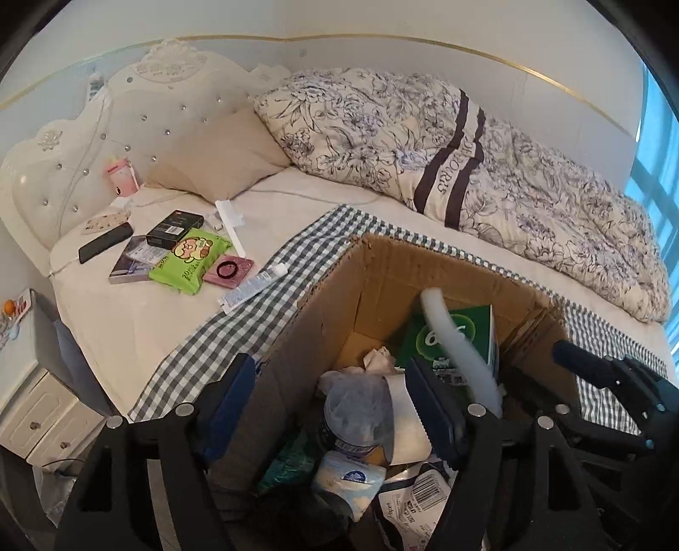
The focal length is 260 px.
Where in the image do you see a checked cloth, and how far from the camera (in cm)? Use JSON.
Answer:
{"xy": [263, 313], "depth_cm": 34.3}

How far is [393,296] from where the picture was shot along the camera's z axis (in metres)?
0.27

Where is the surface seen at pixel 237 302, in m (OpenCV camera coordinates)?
(-0.130, 0.016, 0.353)

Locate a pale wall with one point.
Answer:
(382, 21)

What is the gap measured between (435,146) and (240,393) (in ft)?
2.72

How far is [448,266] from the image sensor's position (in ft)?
0.72

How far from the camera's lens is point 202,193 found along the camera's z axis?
1.855ft

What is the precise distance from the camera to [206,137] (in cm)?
66.2

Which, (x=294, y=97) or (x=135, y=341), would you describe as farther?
(x=294, y=97)

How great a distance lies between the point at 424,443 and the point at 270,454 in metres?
0.12

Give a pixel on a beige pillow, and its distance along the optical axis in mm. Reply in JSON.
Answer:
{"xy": [216, 163], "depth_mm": 614}

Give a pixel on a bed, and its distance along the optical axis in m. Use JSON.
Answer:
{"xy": [140, 321], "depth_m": 0.317}

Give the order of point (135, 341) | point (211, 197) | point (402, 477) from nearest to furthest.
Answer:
point (402, 477)
point (135, 341)
point (211, 197)

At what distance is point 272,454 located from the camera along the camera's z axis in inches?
6.69

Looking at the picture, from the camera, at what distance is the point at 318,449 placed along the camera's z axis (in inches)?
7.19

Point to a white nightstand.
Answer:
[38,419]

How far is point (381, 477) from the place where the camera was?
0.528 feet

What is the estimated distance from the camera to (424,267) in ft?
0.76

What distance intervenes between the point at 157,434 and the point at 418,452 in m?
0.17

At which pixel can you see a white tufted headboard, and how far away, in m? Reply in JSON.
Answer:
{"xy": [140, 106], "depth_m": 0.564}

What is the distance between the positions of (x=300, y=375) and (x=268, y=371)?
0.170 ft

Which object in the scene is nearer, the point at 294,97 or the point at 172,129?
the point at 294,97

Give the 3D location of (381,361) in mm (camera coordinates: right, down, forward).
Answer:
(54, 74, 263)
